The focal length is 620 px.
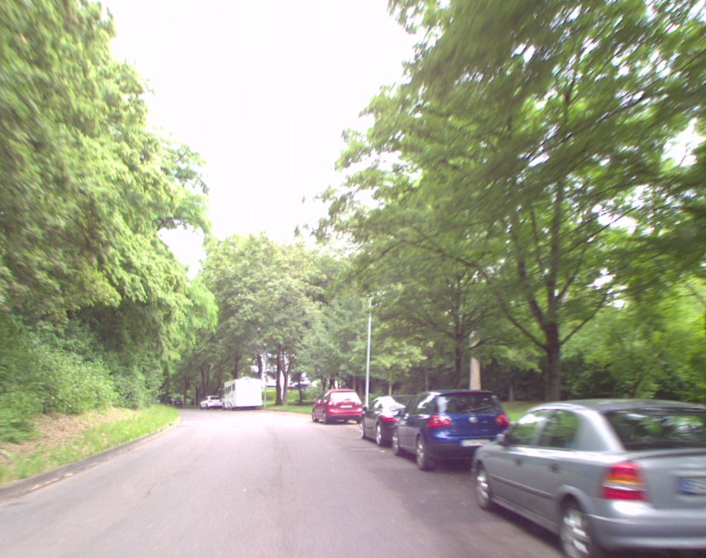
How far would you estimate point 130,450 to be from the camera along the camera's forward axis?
50.3 ft

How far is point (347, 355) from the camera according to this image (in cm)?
3842

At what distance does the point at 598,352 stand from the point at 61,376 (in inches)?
770

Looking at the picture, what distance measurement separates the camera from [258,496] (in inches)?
333

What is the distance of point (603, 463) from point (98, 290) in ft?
44.2

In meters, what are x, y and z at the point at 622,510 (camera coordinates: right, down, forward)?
(2.06, 1.76, 4.65)

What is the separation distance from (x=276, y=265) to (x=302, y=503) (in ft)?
173

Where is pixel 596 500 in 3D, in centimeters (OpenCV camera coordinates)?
(195, 176, 487)

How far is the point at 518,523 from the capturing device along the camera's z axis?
21.8 ft

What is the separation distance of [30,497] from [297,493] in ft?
12.8

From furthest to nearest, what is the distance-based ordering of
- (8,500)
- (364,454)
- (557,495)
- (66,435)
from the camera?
(66,435), (364,454), (8,500), (557,495)

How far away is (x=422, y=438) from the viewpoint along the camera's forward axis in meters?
11.4

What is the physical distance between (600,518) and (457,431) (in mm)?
6328

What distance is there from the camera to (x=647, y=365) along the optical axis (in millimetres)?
23628

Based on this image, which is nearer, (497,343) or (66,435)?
(66,435)

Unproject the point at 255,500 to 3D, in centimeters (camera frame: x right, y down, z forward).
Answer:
(-135, 301, 815)

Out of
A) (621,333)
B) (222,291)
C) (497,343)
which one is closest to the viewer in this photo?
(497,343)

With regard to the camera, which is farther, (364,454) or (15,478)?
(364,454)

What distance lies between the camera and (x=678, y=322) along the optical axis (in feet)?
72.5

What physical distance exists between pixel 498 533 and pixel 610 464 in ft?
6.73

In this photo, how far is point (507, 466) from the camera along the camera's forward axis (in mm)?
6800

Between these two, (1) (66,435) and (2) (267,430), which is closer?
(1) (66,435)

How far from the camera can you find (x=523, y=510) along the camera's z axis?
20.7 feet
